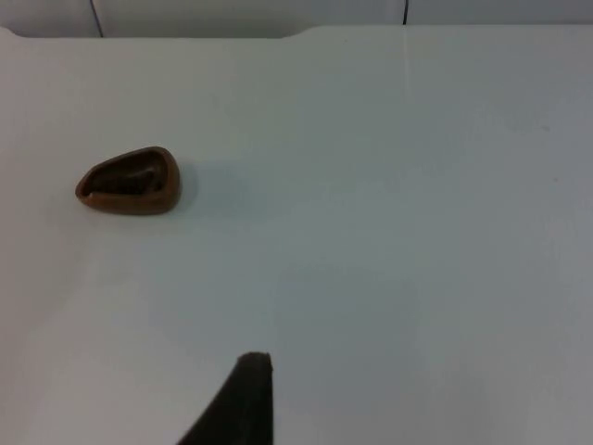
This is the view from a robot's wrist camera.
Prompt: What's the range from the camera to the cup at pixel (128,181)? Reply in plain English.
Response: It's about 54.7 cm away.

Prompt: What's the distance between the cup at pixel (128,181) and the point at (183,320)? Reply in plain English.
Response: About 17.0 cm, straight-line.

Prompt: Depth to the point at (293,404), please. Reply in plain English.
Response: It's roughly 40.1 cm from the lens.

